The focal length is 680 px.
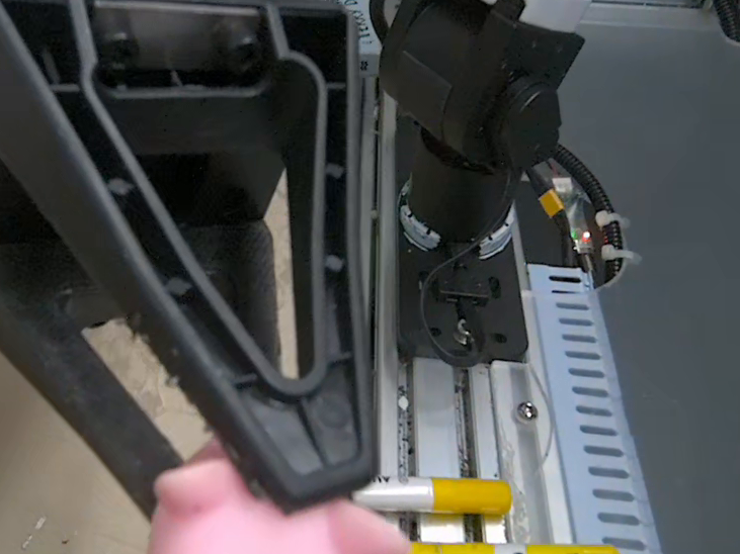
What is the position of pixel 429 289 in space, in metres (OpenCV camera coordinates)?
(0.030, 0.007, 0.404)

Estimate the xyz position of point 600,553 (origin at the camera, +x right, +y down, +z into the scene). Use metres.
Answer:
(0.091, 0.106, 0.299)

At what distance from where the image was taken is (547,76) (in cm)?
33.6

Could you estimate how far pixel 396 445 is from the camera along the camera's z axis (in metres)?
0.351

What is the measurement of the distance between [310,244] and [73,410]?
0.052m

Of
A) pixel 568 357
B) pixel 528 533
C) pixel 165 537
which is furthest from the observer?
pixel 568 357

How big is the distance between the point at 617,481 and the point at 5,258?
310 millimetres

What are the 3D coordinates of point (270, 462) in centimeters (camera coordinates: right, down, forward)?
(-1.3, 2.2, 8.5)

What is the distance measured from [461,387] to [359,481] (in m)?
0.295

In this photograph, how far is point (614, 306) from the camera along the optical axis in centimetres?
42.6

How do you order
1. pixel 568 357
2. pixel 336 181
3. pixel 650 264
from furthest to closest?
pixel 650 264, pixel 568 357, pixel 336 181

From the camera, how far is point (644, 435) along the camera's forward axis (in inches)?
14.66

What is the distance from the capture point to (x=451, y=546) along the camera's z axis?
29.7cm

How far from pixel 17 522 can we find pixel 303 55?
0.272m

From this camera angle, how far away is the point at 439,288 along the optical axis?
15.83 inches

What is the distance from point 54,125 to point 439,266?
0.334 metres

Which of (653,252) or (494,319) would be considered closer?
(494,319)

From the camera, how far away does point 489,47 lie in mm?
319

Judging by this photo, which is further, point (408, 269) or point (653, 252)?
point (653, 252)

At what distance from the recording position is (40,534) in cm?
29.2

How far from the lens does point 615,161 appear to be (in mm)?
513

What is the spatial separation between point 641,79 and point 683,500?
342 mm

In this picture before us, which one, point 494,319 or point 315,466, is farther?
point 494,319
